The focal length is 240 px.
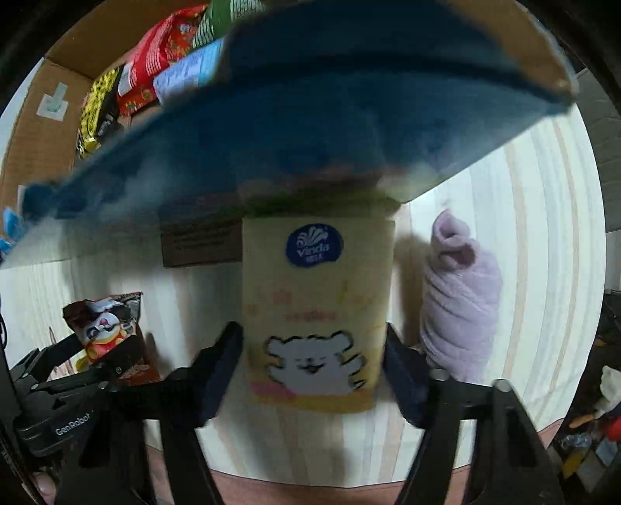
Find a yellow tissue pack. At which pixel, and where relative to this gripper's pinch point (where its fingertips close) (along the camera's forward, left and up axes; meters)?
[316,310], offset (-0.031, -0.002, 0.017)

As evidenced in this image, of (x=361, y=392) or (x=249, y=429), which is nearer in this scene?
(x=361, y=392)

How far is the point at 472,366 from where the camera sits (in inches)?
3.77

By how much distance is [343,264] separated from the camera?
95 mm

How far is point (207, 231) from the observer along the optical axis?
142mm

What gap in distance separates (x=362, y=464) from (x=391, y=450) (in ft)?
0.099

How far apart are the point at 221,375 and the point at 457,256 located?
0.112m

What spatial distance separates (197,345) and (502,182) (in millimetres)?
243

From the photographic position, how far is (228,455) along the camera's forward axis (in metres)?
0.166

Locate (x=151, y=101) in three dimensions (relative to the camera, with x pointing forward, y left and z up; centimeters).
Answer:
(13.4, 13.3, 13.7)

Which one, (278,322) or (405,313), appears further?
(405,313)

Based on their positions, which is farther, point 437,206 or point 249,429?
point 249,429

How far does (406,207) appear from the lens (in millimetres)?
126

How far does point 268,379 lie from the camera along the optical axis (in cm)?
10.4

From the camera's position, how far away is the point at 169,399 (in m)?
0.062

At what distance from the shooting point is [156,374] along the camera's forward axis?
0.513ft

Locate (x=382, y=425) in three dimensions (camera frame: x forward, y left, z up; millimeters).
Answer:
(143, -55, -119)

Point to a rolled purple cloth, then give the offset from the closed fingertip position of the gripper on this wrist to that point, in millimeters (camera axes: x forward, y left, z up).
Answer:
[461,307], offset (-33, -72, 16)
